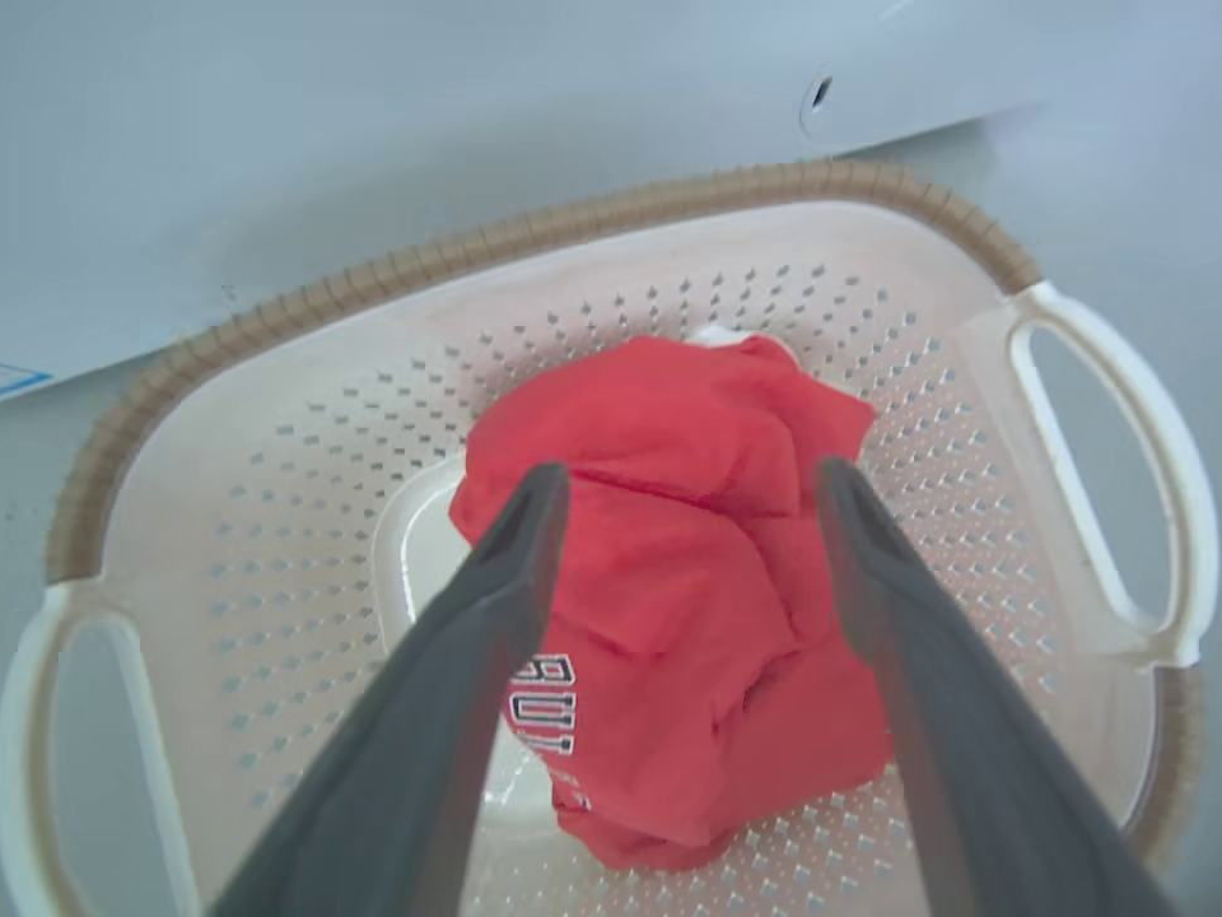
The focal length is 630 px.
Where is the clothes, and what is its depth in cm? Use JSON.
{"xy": [671, 561], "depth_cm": 21.7}
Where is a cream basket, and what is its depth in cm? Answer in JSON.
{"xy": [279, 446], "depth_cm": 21.7}
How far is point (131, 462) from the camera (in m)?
0.169
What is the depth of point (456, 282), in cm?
19.8
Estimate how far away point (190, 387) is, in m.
0.176
